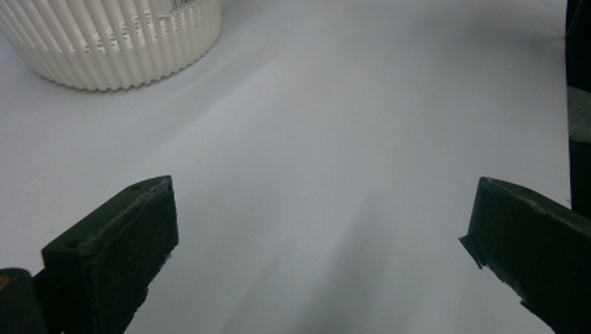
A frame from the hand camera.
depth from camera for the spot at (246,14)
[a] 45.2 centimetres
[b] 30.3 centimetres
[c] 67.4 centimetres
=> b
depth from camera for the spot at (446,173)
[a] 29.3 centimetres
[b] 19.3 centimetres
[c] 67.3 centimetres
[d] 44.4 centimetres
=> b
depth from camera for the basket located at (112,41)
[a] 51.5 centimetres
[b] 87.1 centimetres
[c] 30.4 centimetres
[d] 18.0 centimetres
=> d
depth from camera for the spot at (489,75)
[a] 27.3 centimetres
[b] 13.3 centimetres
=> a
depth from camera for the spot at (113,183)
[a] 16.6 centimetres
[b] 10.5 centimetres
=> a
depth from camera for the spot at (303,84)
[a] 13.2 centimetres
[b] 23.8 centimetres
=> b
